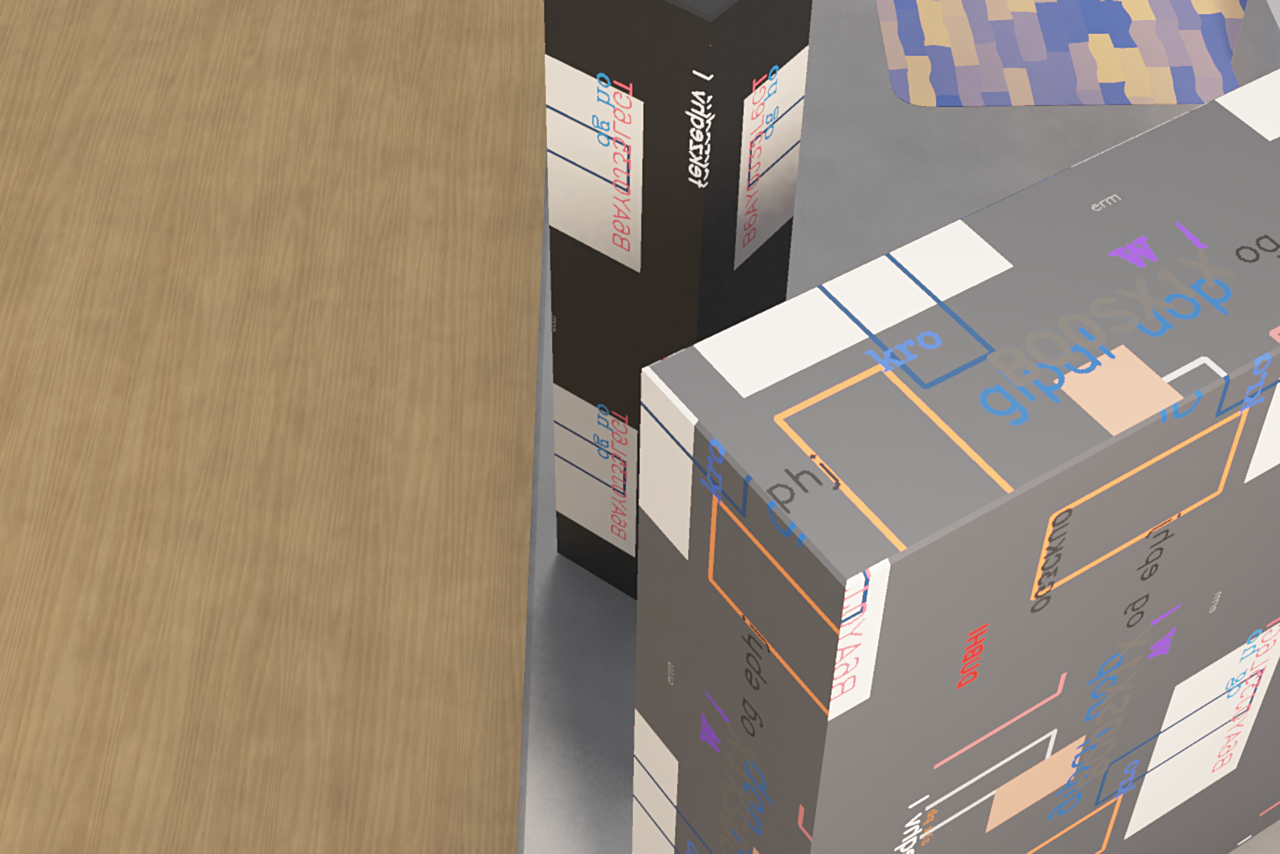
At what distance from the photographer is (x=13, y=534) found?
1.829 metres

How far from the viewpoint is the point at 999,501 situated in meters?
0.343

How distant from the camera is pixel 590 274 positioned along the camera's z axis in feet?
1.687

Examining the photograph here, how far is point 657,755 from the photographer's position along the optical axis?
0.437 metres

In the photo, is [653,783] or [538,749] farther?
[538,749]

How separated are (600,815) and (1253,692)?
0.169 m

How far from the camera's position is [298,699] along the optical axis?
5.630ft

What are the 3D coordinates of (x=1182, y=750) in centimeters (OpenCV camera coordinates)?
(12.0, 7.1, 47.0)

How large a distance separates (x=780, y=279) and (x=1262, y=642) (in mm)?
148

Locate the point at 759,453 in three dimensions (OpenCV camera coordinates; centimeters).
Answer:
(2.0, 0.4, 34.9)

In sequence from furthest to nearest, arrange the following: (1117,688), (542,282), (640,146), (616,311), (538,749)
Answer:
(542,282)
(538,749)
(616,311)
(640,146)
(1117,688)

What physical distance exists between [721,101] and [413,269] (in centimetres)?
162.4

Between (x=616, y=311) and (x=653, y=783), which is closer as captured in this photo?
(x=653, y=783)

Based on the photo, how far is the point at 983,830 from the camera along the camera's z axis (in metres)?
0.431

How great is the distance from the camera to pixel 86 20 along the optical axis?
7.620 ft

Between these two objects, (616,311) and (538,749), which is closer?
(616,311)

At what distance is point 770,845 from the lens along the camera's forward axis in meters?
0.404

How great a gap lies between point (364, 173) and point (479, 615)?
58.0cm

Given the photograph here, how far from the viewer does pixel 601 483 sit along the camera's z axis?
56.7cm

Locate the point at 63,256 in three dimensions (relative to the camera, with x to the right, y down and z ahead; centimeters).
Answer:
(-56.0, -16.6, 206.7)

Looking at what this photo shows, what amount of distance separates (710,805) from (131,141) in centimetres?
187.9

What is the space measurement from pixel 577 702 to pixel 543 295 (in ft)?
0.521

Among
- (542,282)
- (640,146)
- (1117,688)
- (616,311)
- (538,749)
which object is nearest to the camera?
(1117,688)
